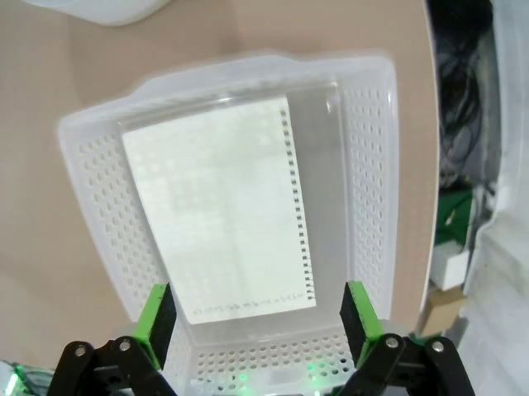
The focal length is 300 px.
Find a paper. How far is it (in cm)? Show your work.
Location: (219, 207)
Endpoints: (151, 225), (302, 200)
Span in the image = sqrt((302 - 151)^2 + (225 - 200)^2) = 153 px
True span: about 13.9 cm
Depth = focal length * true span / span in the image = 300 * 13.9 / 153 = 27.3 cm
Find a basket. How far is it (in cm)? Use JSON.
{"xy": [368, 165], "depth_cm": 21.6}
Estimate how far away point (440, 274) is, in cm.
111.2
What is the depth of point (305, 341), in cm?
31.5
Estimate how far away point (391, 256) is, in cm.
21.1
